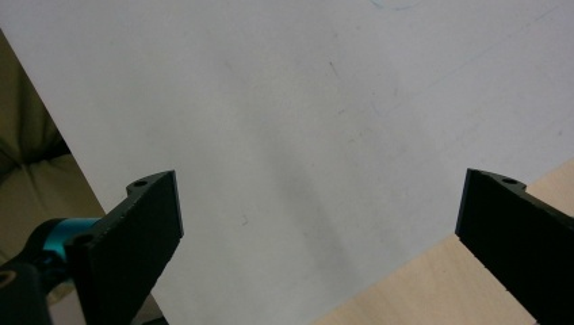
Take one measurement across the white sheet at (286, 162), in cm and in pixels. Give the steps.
Real span: about 43.7 cm
Opposite edges: (77, 162), (563, 162)
Span in the image = 563 - 77 = 486 px
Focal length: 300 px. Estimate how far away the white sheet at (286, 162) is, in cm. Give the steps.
Distance = focal length * real span / span in the image = 300 * 43.7 / 486 = 27.0 cm
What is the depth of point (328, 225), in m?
0.259
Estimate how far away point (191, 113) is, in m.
0.262
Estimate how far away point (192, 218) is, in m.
0.257
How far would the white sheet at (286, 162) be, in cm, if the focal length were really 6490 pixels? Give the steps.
Distance = focal length * real span / span in the image = 6490 * 43.7 / 486 = 583.6 cm
